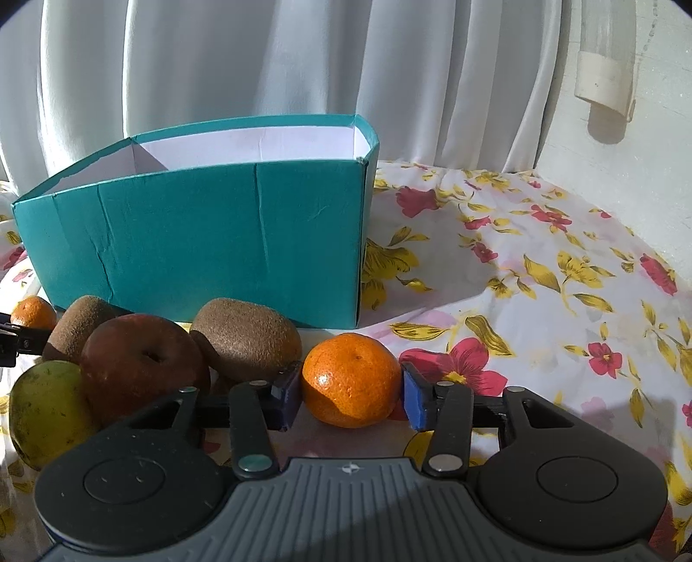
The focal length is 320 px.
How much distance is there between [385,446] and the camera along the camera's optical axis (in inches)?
5.51

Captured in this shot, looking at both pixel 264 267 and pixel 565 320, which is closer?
pixel 264 267

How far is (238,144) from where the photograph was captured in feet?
1.013

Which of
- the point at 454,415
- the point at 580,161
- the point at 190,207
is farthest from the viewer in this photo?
the point at 580,161

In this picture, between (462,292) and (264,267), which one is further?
(462,292)

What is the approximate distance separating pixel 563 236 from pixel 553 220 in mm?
46

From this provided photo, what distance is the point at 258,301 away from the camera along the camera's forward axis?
0.612ft

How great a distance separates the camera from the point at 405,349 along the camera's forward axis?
0.628 ft

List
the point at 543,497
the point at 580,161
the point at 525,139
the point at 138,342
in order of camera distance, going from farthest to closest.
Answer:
the point at 525,139
the point at 580,161
the point at 138,342
the point at 543,497

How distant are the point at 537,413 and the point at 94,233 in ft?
0.774

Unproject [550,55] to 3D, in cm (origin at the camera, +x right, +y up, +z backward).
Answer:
(34.7, 41.0, -36.4)

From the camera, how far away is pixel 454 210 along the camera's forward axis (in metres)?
0.356

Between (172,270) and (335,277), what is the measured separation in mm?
98

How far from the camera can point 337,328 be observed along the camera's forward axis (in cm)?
20.1

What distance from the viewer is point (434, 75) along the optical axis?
1.280 feet

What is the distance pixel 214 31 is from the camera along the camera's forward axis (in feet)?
0.951

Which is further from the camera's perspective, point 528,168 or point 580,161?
point 528,168

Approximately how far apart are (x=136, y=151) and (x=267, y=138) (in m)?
0.171

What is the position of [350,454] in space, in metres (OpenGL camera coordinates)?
(0.000, -0.075, -0.136)

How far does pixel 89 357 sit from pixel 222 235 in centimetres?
9.3

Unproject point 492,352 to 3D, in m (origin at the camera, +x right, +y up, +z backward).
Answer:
(0.091, -0.039, -0.190)

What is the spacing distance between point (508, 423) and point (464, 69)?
0.509 metres

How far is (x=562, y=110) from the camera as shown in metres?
0.427
